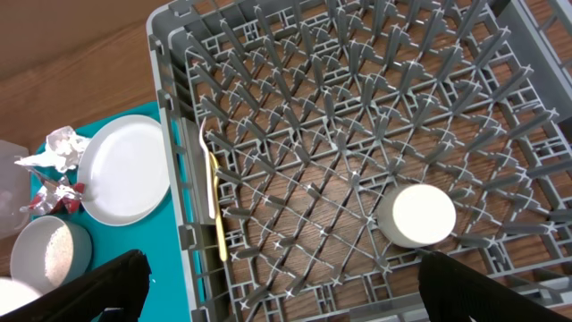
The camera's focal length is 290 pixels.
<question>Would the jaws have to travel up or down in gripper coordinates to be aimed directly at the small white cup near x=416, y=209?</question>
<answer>down</answer>
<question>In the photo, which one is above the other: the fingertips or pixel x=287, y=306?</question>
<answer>the fingertips</answer>
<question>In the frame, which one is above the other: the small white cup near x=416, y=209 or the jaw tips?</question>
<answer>the small white cup near x=416, y=209</answer>
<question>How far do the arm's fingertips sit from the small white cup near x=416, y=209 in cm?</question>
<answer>22.4 cm</answer>
